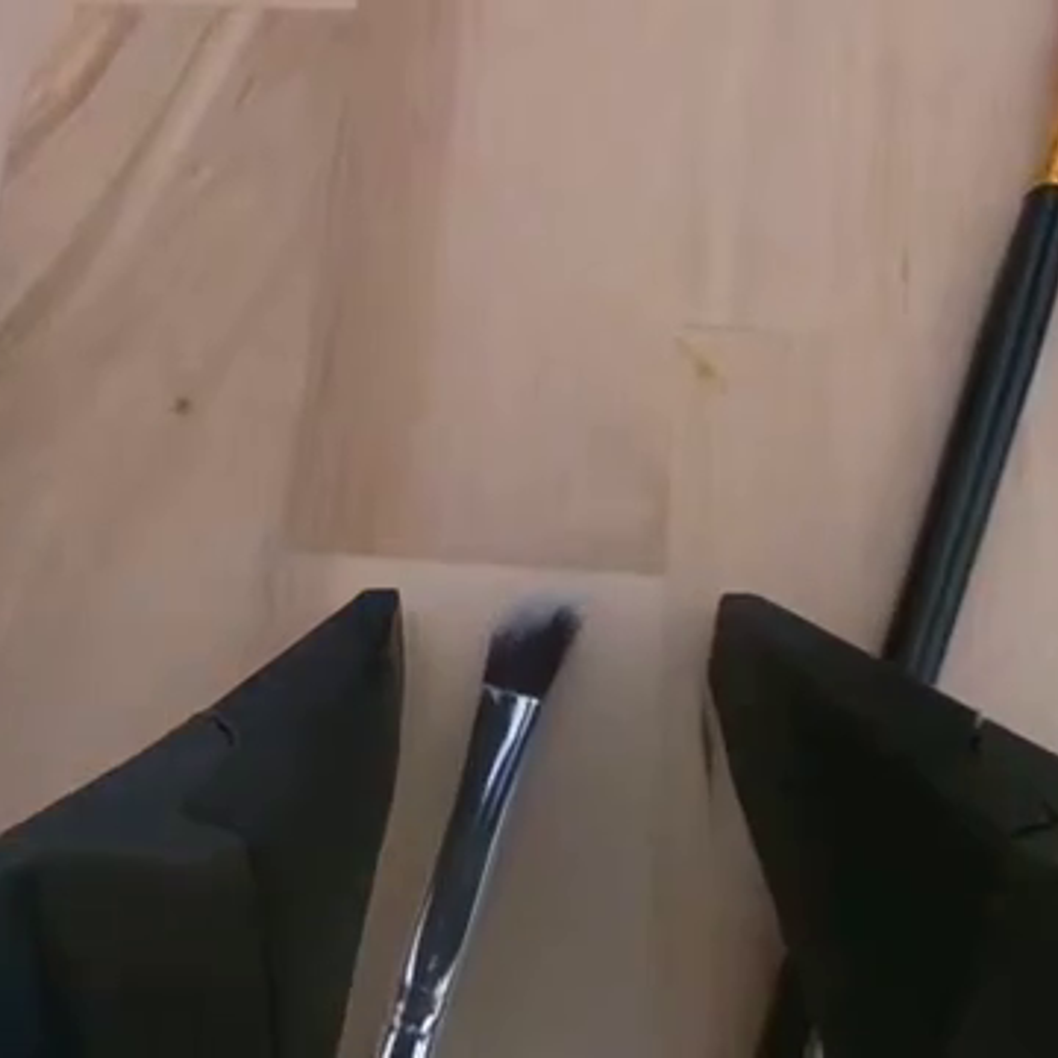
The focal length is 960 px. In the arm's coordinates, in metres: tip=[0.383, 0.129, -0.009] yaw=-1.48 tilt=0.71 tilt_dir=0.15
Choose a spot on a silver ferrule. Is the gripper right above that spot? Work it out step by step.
Silver ferrule: pixel (471, 809)
Where the gripper would land: (577, 696)
Error right in the image ≈ -0.012 m
Error up in the image ≈ -0.013 m
Image right, in the arm's axes = (cos(yaw), sin(yaw)) = (cos(-1.48), sin(-1.48)) = (0.091, -0.996)
Image up, in the arm's axes = (-sin(yaw), cos(yaw)) = (0.996, 0.091)
Move = error right × image right + error up × image up = -0.012 × (0.091, -0.996) + (-0.013) × (0.996, 0.091) = (-0.014, 0.011) m
New position = tip + move = (0.383, 0.129) + (-0.014, 0.011) = (0.369, 0.140) m
Distance to move = √((-0.014)² + 0.011²) = 0.018 m
Lined up (within 0.02 m)? 0.018 < 0.02, so yes
